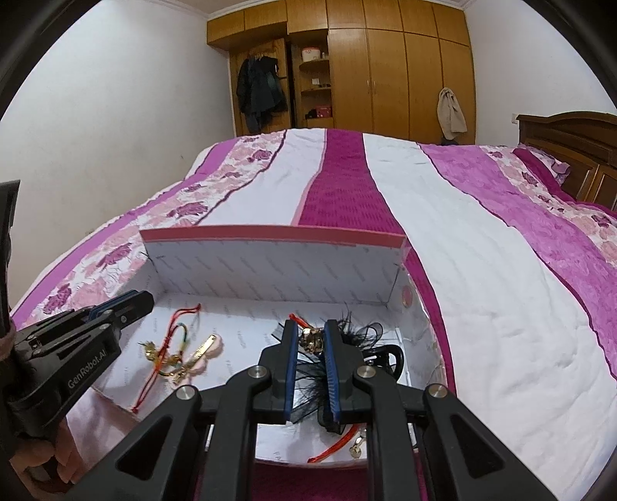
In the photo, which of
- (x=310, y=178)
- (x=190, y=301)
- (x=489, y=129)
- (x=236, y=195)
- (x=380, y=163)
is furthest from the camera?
(x=489, y=129)

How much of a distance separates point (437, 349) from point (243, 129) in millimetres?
3377

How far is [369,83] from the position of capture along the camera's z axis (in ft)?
5.859

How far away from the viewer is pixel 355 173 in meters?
0.748

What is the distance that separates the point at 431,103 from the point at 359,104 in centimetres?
76.4

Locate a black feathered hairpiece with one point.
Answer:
(312, 382)

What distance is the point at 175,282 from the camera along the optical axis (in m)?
0.249

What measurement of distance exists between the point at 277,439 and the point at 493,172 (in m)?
1.188

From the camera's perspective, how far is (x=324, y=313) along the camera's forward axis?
227mm

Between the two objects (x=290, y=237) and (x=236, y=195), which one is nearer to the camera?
(x=290, y=237)

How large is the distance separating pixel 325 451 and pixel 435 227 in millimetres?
380

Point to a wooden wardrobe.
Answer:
(386,66)

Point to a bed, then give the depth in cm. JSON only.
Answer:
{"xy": [444, 239], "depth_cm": 33.3}

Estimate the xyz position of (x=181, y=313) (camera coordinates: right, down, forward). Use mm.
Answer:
(-138, 50, 225)

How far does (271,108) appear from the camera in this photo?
7.570 feet

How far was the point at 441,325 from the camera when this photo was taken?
0.647 ft

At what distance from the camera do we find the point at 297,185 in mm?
619

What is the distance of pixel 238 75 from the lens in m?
2.214

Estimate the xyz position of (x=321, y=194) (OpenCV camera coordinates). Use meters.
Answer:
(0.030, -0.167, 0.525)

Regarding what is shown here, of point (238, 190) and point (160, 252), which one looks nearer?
point (160, 252)
